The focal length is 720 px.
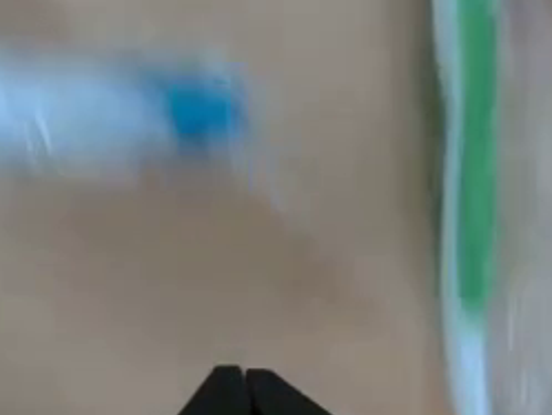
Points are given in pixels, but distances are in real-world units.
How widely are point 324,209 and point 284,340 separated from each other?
23 mm

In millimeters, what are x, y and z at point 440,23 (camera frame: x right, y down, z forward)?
(24, -27, 115)

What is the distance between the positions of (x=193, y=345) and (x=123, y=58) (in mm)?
48

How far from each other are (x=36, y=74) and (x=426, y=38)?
2.32 inches

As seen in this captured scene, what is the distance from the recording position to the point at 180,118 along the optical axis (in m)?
0.111

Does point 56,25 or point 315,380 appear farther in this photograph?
point 315,380

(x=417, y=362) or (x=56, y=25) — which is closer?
(x=56, y=25)

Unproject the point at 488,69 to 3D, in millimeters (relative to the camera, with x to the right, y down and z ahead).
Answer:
(32, -21, 118)

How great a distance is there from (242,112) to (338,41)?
1.8 centimetres

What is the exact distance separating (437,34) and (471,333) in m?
0.051

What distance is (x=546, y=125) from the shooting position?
0.403ft

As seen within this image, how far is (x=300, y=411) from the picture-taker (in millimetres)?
88

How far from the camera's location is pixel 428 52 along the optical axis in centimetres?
11.6

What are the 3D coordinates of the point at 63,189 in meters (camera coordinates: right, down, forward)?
(-0.033, -0.003, 0.110)

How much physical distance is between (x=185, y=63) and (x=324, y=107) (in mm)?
23

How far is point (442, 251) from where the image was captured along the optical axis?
0.408 feet

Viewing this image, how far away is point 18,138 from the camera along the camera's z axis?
0.351 feet

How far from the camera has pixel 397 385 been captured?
0.129 m

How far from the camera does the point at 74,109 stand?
10.8cm

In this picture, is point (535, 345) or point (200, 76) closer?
point (200, 76)

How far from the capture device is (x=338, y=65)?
4.49 inches
